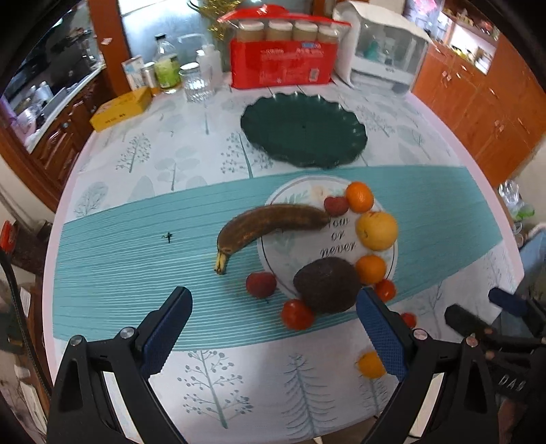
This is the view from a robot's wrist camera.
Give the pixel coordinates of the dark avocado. column 327, row 285
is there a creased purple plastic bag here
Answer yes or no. No
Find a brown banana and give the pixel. column 270, row 225
